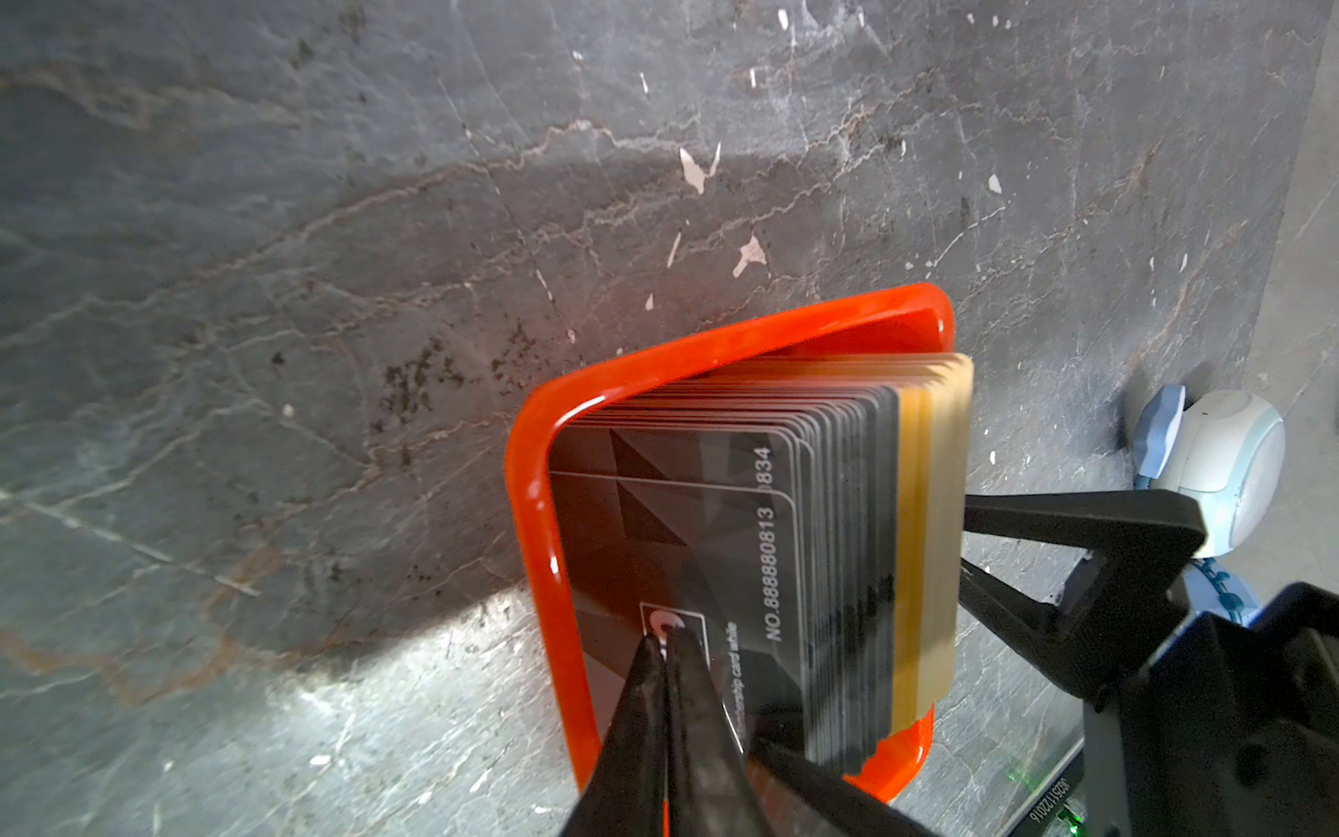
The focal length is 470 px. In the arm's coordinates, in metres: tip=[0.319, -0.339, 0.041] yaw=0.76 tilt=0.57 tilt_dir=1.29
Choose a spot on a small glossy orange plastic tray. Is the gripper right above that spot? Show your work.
Small glossy orange plastic tray: at (904, 318)
Where the gripper would land: (649, 646)
Gap right in the image ≈ 0.054 m
Gap up in the image ≈ 0.064 m
Image right, in the arm's axes = (cos(yaw), sin(yaw)) = (cos(0.76), sin(0.76)) = (0.725, 0.689)
Image up, in the arm's axes = (-sin(yaw), cos(yaw)) = (-0.689, 0.725)
Move = gap right * image right + gap up * image up = 0.054 * (0.725, 0.689) + 0.064 * (-0.689, 0.725) = (-0.005, 0.084) m
New position = tip + move = (0.319, -0.339) + (-0.005, 0.084) = (0.314, -0.255) m
Length of the move = sqrt((-0.005)^2 + 0.084^2) = 0.084 m
Lined up (within 0.02 m)? 0.084 >= 0.02, so no
